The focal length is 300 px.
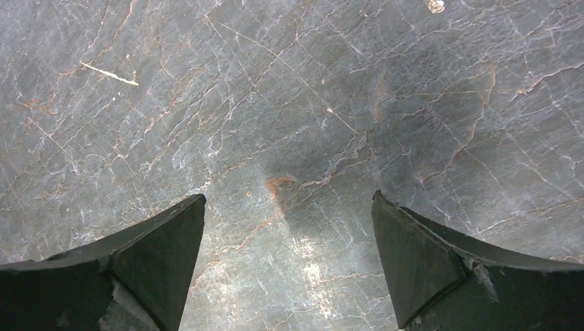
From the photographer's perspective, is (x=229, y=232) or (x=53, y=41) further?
(x=53, y=41)

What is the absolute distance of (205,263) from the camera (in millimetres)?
207

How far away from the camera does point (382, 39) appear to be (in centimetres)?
15.3

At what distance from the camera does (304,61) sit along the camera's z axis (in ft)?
0.556

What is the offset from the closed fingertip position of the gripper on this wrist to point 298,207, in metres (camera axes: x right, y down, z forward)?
(0.006, 0.008, 0.028)

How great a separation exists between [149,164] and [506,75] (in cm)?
22.3

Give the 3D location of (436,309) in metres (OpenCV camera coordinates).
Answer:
(0.041, 0.040, 0.084)

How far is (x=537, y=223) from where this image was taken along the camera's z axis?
0.436 ft

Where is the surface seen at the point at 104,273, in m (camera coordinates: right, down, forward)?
(-0.043, 0.025, 0.068)

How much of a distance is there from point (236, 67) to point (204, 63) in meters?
0.025

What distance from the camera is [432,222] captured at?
0.337 feet

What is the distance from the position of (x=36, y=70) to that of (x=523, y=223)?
1.237 ft

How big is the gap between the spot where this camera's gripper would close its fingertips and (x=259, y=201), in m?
0.042

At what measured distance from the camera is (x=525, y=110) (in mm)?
132

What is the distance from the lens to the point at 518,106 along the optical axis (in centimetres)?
13.3

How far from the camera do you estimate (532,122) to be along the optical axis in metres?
0.131

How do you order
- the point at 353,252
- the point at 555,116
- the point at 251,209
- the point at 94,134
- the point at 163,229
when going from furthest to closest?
the point at 94,134 → the point at 251,209 → the point at 353,252 → the point at 555,116 → the point at 163,229

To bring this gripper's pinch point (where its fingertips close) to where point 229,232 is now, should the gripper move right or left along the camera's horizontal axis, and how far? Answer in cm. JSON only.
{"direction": "left", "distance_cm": 3.9}

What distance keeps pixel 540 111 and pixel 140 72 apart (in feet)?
0.792

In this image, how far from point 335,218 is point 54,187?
258 millimetres

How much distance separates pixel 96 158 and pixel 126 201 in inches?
1.83

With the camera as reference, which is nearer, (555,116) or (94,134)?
(555,116)

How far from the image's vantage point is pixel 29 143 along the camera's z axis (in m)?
0.278

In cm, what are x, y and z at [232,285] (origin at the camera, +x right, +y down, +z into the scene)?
(-3.9, 7.9, 19.9)

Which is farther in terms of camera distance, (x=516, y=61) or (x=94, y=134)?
(x=94, y=134)

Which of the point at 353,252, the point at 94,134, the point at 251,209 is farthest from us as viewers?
the point at 94,134

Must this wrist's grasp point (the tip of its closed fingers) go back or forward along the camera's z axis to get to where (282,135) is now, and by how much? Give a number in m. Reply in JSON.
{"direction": "forward", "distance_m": 0.028}
